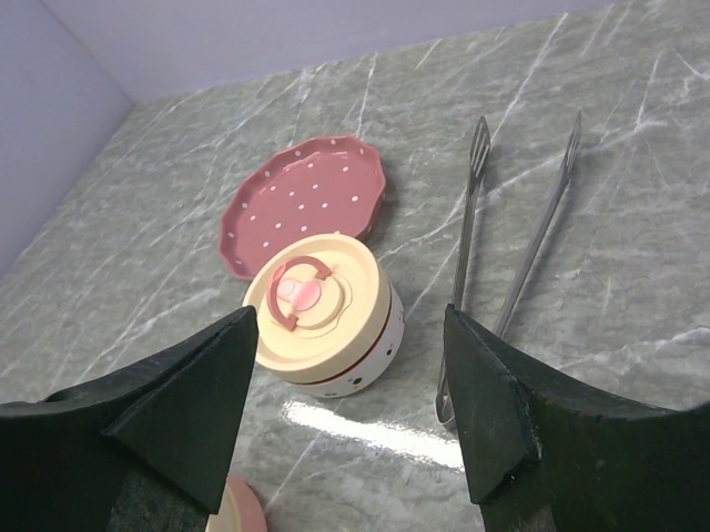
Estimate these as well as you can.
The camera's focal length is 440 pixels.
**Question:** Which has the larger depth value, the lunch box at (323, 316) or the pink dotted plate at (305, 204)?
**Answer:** pink dotted plate

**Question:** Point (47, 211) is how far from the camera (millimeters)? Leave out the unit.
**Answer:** 757

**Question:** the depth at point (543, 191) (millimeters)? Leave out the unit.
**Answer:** 371

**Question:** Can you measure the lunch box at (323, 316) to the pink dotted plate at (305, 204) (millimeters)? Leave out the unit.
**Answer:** 193

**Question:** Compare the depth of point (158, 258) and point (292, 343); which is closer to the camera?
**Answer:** point (292, 343)

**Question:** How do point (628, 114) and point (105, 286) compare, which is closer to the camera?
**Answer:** point (628, 114)

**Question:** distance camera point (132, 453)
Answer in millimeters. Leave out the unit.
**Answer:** 71

